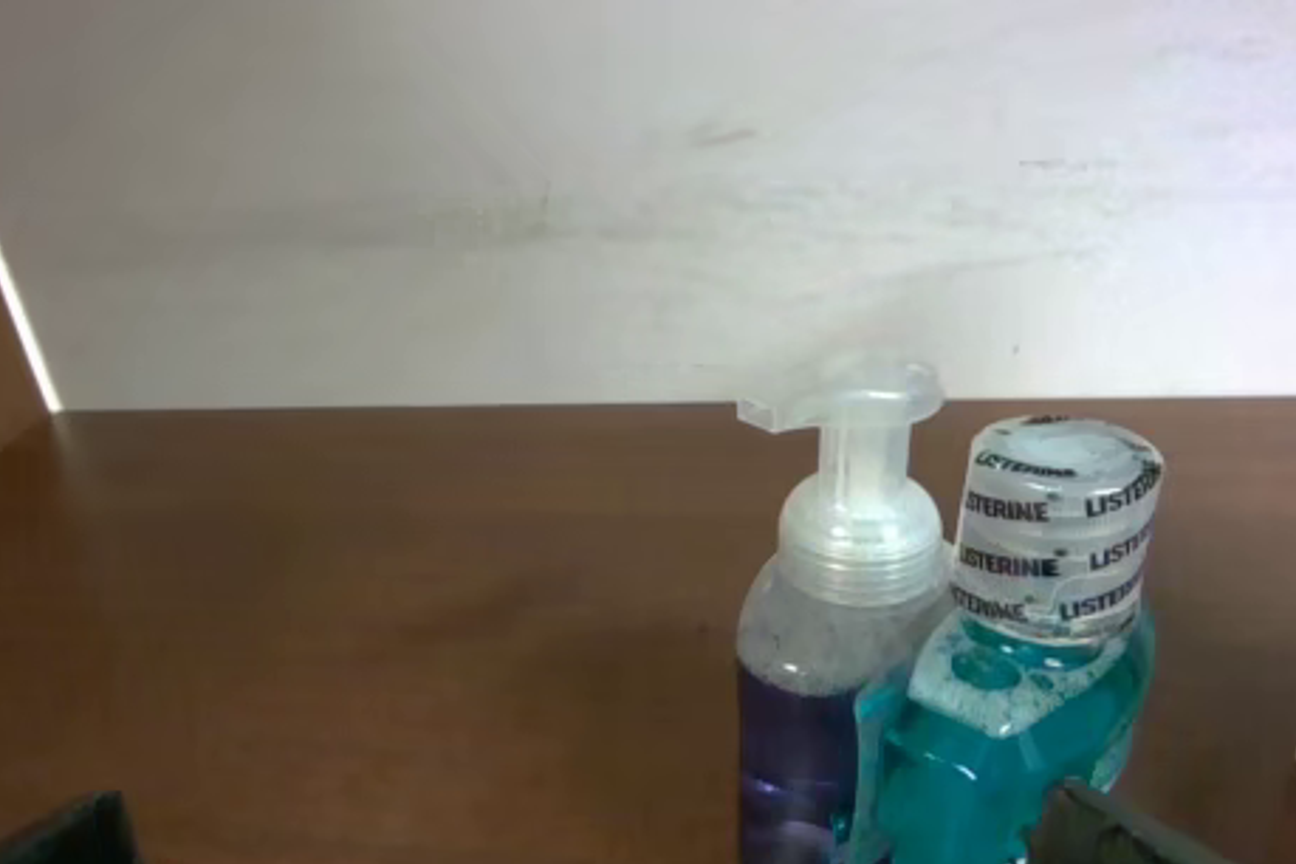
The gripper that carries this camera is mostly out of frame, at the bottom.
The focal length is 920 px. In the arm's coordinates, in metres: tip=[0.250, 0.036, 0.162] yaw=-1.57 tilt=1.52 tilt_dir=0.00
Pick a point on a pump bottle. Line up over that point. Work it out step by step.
Pump bottle: at (842, 679)
Spot straight below the gripper: below the picture
Error right in the picture ≈ 0.057 m
Error up in the picture ≈ 0.115 m
Picture right, in the arm's axes = (cos(yaw), sin(yaw)) = (cos(-1.57), sin(-1.57)) = (0.001, -1.000)
Picture up, in the arm's axes = (-sin(yaw), cos(yaw)) = (1.000, 0.001)
Move = error right · picture right + error up · picture up = 0.057 · (0.001, -1.000) + 0.115 · (1.000, 0.001) = (0.115, -0.057) m
Target = tip + move = (0.250, 0.036) + (0.115, -0.057) = (0.365, -0.021) m
Distance to move = √(0.115² + (-0.057)²) = 0.128 m
Lined up before the move (within 0.02 m)? 0.128 ≥ 0.02, so no
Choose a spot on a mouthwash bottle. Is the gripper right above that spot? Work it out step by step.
Mouthwash bottle: at (1015, 777)
Spot straight below the gripper: below the picture
Error right in the picture ≈ 0.072 m
Error up in the picture ≈ 0.052 m
Picture right, in the arm's axes = (cos(yaw), sin(yaw)) = (cos(-1.57), sin(-1.57)) = (0.001, -1.000)
Picture up, in the arm's axes = (-sin(yaw), cos(yaw)) = (1.000, 0.001)
Move = error right · picture right + error up · picture up = 0.072 · (0.001, -1.000) + 0.052 · (1.000, 0.001) = (0.052, -0.072) m
Target = tip + move = (0.250, 0.036) + (0.052, -0.072) = (0.302, -0.036) m
Distance to move = √(0.052² + (-0.072)²) = 0.089 m
Lined up (within 0.02 m)? 0.089 ≥ 0.02, so no
